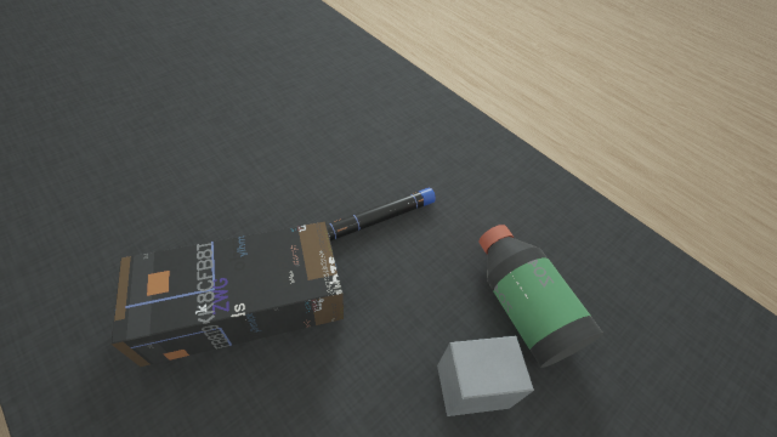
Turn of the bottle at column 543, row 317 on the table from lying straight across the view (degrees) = 67 degrees
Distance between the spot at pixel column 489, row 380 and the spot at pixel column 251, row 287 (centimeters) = 18.8 cm
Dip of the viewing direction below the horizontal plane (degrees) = 53 degrees
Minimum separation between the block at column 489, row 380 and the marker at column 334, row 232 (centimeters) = 14.9 cm
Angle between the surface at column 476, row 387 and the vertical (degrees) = 90 degrees
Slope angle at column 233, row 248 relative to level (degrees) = 0 degrees
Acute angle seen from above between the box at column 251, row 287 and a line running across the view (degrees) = 16 degrees
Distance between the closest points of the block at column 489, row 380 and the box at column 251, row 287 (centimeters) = 8.9 cm
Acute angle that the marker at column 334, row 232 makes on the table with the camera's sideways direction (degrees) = 28 degrees
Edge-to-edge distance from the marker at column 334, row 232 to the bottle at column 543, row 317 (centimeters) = 7.3 cm
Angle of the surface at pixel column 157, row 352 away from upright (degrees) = 0 degrees
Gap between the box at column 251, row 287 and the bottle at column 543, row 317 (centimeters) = 13.1 cm
